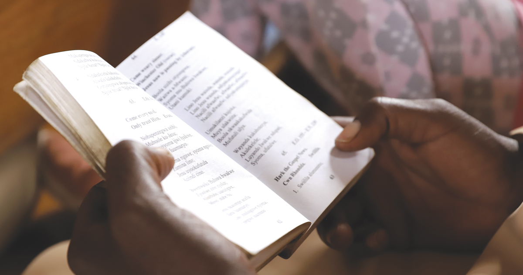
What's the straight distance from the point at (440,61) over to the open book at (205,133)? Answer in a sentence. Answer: Taking depth into account, the point at (440,61) and the open book at (205,133) are 7.0 inches apart.
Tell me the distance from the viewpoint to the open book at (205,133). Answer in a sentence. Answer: The open book at (205,133) has a depth from the camera of 9.5 inches.
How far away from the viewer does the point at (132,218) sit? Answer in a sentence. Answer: The image puts the point at (132,218) at a depth of 6.6 inches.
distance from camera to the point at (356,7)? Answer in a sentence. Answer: In this image, the depth of the point at (356,7) is roughly 12.5 inches.
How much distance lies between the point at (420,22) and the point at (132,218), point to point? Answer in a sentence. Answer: Measured point to point, the point at (420,22) and the point at (132,218) are 9.6 inches apart.
